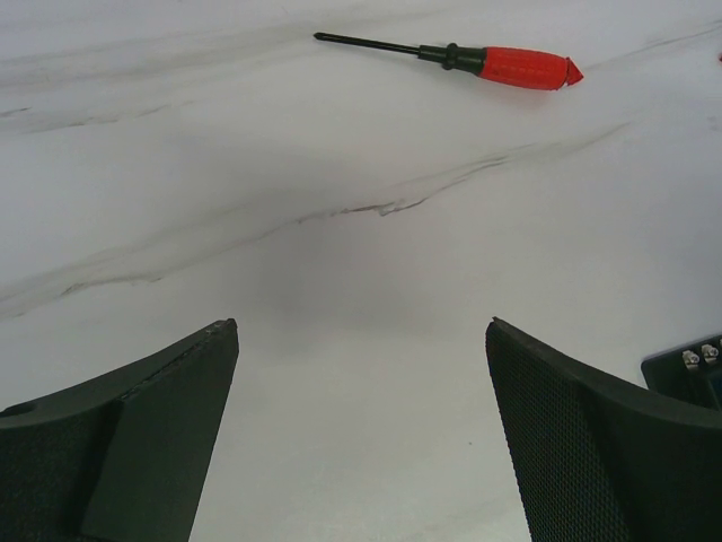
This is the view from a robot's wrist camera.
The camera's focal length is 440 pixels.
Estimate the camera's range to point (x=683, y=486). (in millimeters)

About 57 millimeters

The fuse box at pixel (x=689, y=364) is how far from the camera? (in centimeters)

About 26.8 centimeters

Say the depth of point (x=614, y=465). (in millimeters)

About 72 millimeters

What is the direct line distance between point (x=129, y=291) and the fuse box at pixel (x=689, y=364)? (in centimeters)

About 32.9 centimeters

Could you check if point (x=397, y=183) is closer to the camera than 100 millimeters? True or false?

False

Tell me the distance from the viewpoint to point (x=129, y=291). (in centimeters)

About 23.2 centimeters

